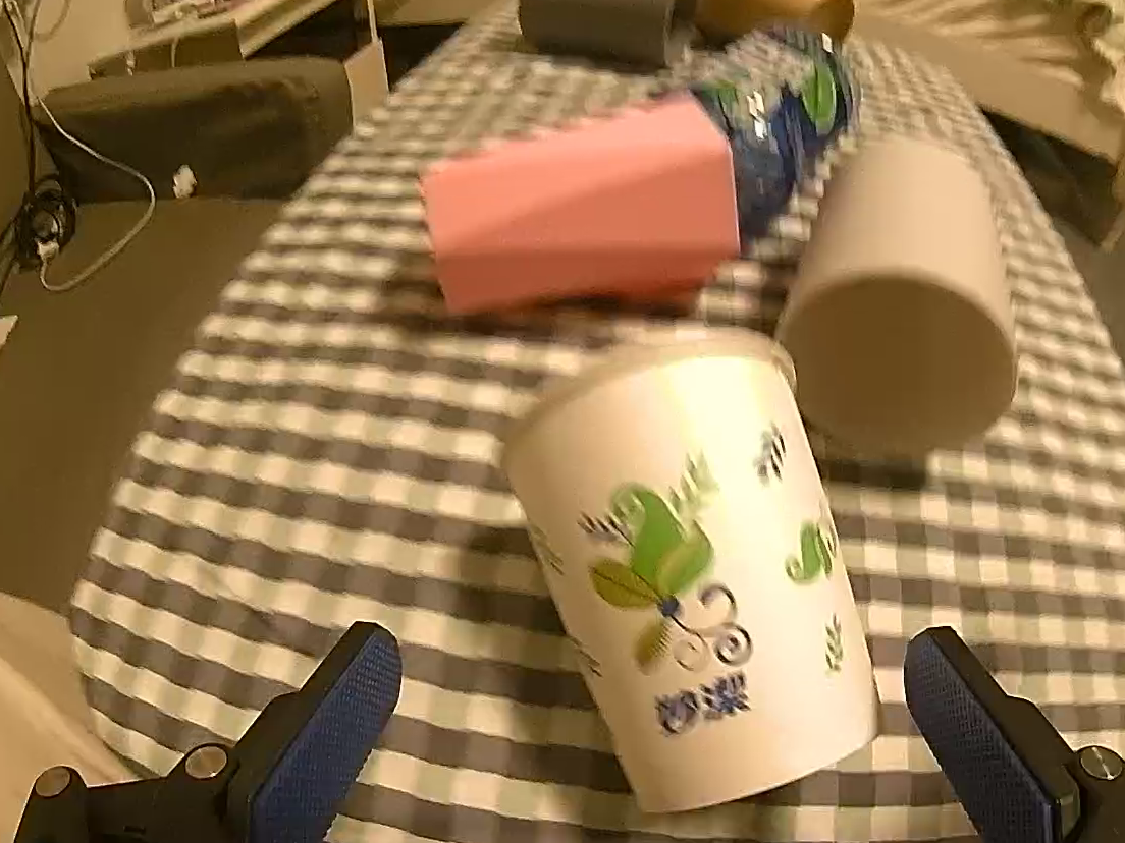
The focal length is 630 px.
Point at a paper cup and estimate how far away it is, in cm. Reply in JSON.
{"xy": [664, 480], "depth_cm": 10.6}
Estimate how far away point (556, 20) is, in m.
0.31
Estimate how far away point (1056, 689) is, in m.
0.15
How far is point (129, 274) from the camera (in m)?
0.48
